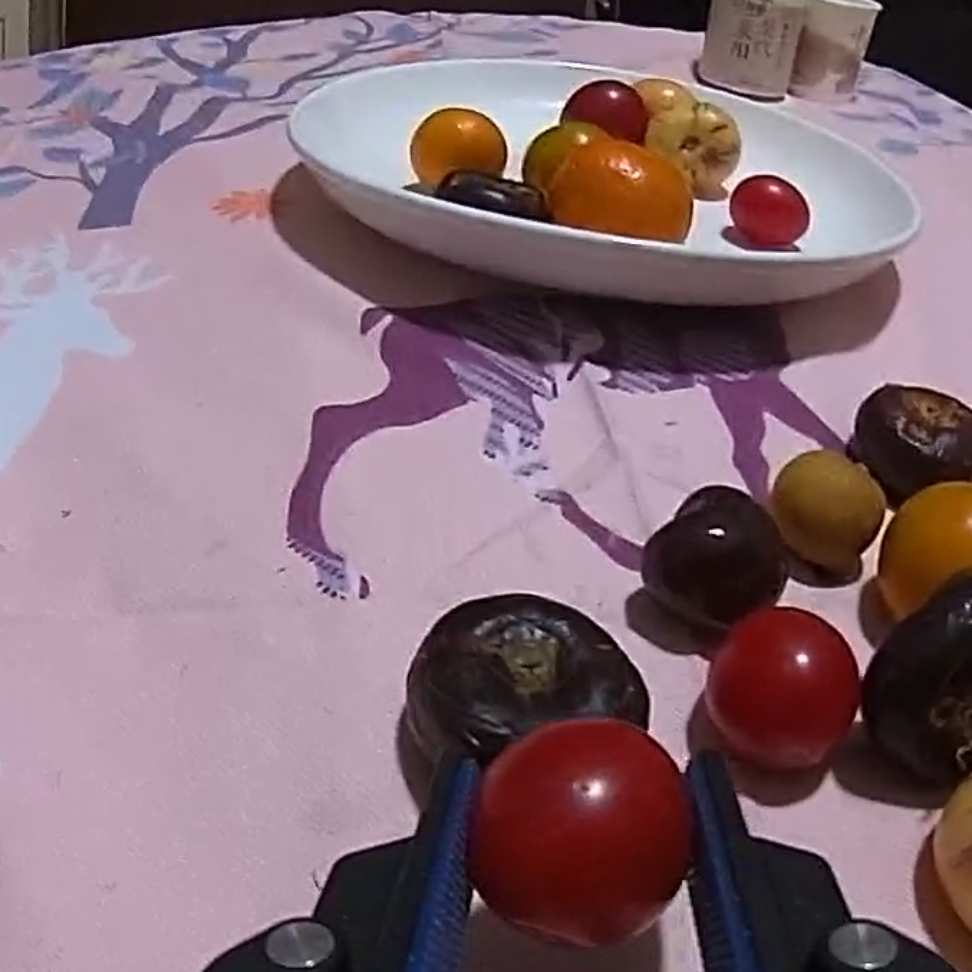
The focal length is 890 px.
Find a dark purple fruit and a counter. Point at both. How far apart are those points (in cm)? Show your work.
Dark purple fruit: pixel (523, 676), depth ≈ 14.7 cm
Counter: pixel (46, 707), depth ≈ 14.6 cm
Difference in the image plane ≈ 9.3 cm
Depth difference = 14.7 - 14.6 = 0.1 cm
Total distance = √(difference in the image plane² + depth difference²) = √(9.3² + 0.1²) = 9.3 cm
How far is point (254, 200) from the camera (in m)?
0.313
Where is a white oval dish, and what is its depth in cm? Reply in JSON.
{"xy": [857, 214], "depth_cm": 34.1}
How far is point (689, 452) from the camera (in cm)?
23.2
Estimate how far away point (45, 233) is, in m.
0.286
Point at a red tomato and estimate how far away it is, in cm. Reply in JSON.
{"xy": [585, 829], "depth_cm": 10.1}
